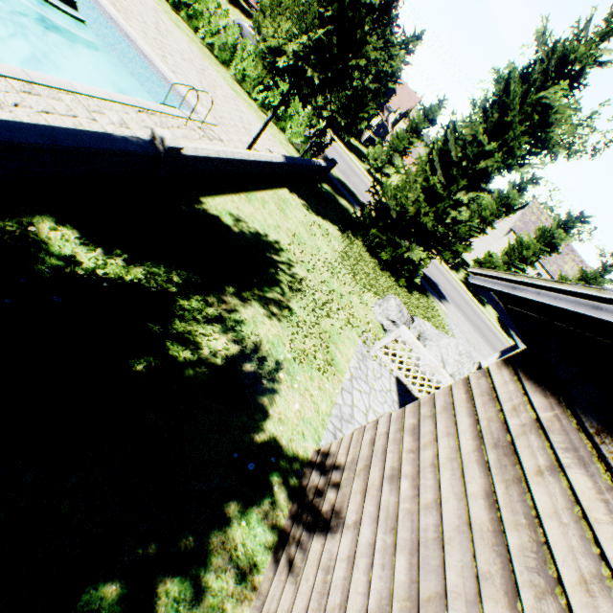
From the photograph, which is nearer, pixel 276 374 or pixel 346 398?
pixel 276 374

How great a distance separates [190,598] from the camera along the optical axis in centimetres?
296

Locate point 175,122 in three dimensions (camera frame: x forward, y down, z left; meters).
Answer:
(8.62, -5.19, 3.68)

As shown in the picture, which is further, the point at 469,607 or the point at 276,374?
the point at 276,374

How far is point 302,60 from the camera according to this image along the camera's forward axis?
27.7ft

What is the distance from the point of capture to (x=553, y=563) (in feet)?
5.84

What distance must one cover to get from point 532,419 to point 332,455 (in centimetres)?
272

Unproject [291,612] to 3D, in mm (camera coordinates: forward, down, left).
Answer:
(2830, 2826, 137)

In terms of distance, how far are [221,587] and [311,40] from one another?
10900 mm

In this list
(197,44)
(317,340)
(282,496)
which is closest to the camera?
(282,496)

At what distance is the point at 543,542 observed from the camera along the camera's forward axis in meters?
1.89

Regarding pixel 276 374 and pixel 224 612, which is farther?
pixel 276 374

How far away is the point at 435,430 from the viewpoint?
3359 mm

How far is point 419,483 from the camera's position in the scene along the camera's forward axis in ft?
9.68

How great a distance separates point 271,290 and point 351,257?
598 cm

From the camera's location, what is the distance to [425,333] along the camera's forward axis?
34.3ft

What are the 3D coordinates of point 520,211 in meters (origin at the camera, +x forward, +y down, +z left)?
(42.41, -13.19, -29.62)

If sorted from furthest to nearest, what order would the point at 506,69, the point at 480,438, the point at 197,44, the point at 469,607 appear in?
the point at 197,44 → the point at 506,69 → the point at 480,438 → the point at 469,607

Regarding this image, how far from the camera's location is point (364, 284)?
1151cm

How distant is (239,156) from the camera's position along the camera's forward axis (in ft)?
27.1

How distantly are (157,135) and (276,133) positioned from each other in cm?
1162

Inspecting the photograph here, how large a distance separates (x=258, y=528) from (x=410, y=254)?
38.0ft

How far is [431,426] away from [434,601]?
1.62 m
